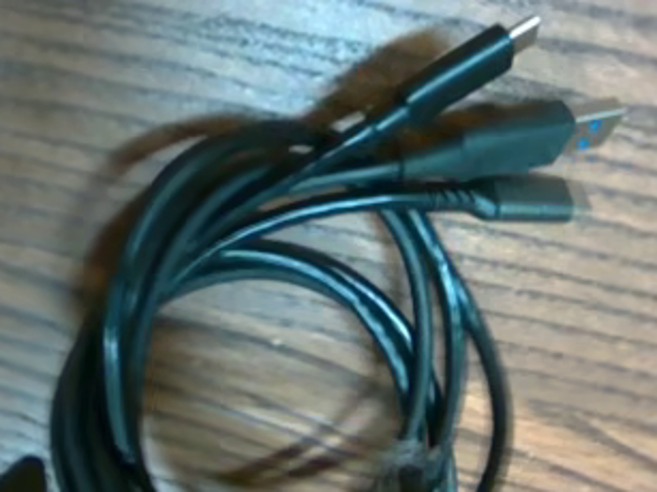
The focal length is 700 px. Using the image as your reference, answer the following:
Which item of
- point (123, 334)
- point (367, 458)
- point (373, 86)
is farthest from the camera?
point (367, 458)

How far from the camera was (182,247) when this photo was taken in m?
0.142

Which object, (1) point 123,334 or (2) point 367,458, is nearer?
(1) point 123,334

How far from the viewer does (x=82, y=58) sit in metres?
0.138

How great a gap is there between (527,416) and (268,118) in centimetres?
10.4

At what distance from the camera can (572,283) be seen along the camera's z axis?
0.185 meters

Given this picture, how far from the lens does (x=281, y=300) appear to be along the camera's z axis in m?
0.163

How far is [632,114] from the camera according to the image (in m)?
0.179

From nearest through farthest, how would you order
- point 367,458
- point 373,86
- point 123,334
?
1. point 123,334
2. point 373,86
3. point 367,458

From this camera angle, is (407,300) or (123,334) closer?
(123,334)

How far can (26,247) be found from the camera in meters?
0.143

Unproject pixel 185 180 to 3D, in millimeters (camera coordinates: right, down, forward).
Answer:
(-30, -14, 144)

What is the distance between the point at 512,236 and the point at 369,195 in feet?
0.139

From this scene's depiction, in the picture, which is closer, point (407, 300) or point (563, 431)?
point (407, 300)

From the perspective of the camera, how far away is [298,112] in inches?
6.07

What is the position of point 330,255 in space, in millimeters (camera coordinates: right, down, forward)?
(0, 2, 164)

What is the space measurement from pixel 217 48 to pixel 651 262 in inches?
4.83

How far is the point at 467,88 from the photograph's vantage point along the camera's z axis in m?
0.155

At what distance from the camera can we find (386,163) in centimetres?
15.2

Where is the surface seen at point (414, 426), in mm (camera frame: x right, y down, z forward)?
(20, 43, 172)

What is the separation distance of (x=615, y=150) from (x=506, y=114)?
33 mm

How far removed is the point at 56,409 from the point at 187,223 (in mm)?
48
